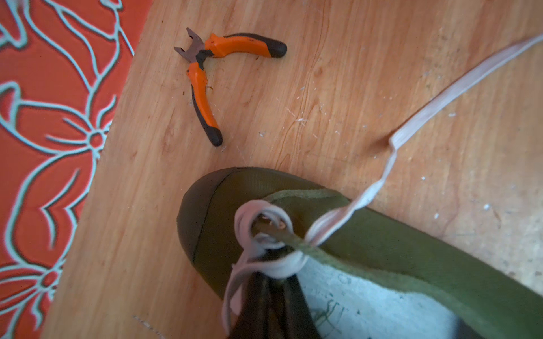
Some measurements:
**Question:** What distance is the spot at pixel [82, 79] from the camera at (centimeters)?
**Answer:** 30.6 centimeters

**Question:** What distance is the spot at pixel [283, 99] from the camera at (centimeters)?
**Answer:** 19.2 centimeters

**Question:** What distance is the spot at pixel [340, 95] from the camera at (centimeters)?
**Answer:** 16.9 centimeters

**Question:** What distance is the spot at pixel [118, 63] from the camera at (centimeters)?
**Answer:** 33.9 centimeters

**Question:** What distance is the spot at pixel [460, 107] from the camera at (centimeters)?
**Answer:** 13.3 centimeters

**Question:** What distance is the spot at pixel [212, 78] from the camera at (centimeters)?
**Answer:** 24.0 centimeters

